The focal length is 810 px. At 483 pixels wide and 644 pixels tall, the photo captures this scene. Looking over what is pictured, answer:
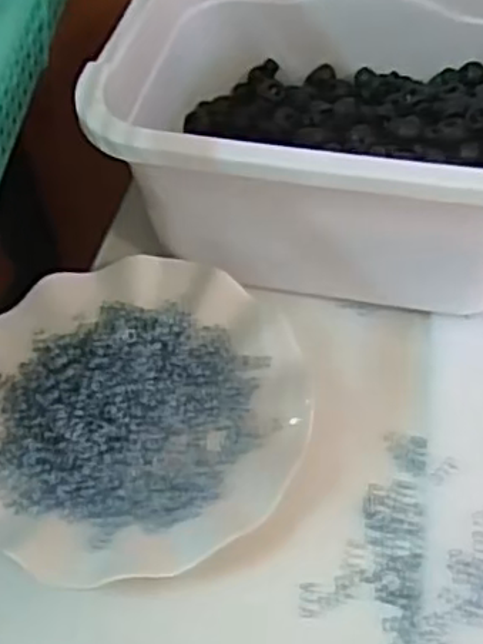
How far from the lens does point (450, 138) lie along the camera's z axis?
432 mm

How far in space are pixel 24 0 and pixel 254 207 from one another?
14.5 centimetres

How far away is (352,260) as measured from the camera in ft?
1.43

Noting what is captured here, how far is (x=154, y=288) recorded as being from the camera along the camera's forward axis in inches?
18.58

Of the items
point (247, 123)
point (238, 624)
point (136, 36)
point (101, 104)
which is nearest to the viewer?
point (238, 624)

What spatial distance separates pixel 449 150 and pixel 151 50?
17.6cm

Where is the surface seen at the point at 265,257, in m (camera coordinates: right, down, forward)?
(0.014, -0.036, 0.457)

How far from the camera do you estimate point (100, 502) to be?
0.40 metres

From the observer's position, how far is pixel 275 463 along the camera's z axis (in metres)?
0.40

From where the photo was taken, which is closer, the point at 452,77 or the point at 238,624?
the point at 238,624

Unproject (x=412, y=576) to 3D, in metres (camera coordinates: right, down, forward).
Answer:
(0.082, 0.121, 0.376)

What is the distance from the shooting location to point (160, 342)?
1.448 ft

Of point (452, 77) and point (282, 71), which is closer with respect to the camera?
point (452, 77)

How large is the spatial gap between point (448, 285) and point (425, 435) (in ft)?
0.29

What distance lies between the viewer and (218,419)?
426 mm

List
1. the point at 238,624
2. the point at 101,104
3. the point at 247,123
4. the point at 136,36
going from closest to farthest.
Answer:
the point at 238,624
the point at 101,104
the point at 136,36
the point at 247,123

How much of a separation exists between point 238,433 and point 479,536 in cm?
13.0

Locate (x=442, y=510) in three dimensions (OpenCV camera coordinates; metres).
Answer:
(0.099, 0.093, 0.388)

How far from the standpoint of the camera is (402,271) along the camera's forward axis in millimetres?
445

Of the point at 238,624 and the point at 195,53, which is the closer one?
the point at 238,624

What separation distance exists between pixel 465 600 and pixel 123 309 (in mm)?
236

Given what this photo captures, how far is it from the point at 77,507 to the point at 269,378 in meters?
0.12

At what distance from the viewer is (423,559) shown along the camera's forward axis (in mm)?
381
